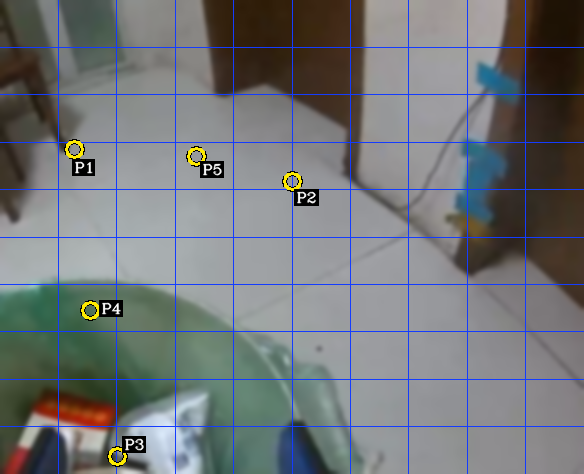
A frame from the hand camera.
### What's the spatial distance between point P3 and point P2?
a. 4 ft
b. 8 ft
a. 4 ft

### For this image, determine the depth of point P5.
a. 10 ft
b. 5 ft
b. 5 ft

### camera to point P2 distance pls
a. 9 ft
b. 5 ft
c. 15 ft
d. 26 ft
b. 5 ft

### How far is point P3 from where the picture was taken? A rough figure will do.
1 ft

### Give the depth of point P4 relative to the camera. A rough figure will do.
1 ft

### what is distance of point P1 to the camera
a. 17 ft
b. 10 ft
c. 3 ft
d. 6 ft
d. 6 ft

